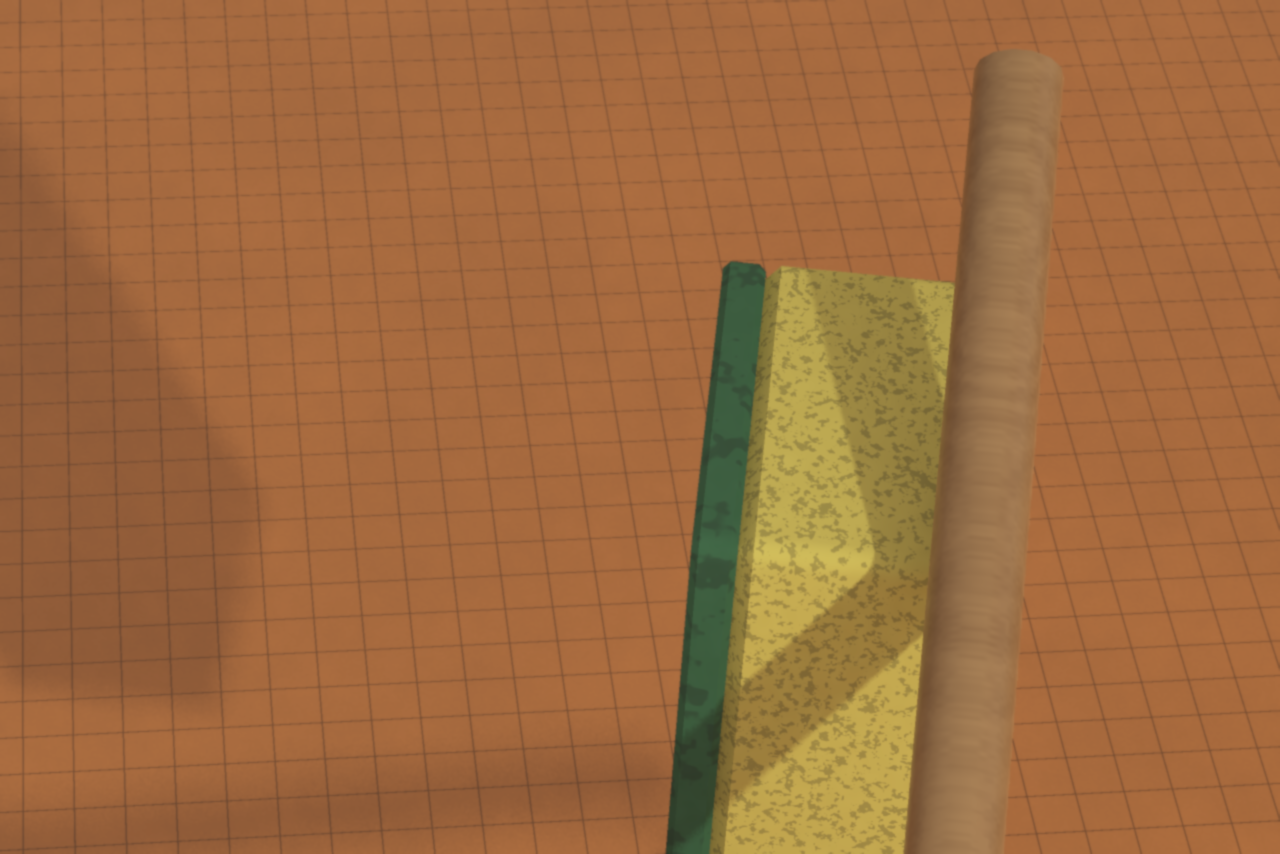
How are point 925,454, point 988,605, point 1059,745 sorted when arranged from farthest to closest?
point 1059,745, point 925,454, point 988,605

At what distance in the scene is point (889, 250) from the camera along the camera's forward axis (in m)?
0.940

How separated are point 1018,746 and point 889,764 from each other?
30.1 centimetres

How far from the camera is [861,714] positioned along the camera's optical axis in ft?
1.708

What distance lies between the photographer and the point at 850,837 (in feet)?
1.761

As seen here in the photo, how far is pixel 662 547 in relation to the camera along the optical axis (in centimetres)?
86.1

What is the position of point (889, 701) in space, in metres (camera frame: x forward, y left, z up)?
(0.518, -0.033, -0.036)

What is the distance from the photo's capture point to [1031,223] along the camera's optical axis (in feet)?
1.677

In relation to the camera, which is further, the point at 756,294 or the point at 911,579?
the point at 756,294

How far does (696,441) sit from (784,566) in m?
0.383

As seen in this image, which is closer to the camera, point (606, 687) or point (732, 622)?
point (732, 622)

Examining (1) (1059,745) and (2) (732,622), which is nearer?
(2) (732,622)

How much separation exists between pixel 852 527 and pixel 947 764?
1.69 inches

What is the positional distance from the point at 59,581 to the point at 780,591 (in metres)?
0.366

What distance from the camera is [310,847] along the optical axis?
2.599 ft

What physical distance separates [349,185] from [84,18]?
3.66 inches

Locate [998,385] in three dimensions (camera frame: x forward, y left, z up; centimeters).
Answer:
(49.9, -4.5, 0.5)

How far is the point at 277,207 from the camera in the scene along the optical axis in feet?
3.084

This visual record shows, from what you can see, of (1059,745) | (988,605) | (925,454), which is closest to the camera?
(988,605)

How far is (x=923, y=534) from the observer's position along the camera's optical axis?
50.6 cm

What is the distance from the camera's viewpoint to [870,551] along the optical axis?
0.504 m

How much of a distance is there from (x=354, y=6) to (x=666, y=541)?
0.673ft

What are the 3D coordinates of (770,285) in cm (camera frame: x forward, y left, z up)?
(54.3, -1.8, 1.9)
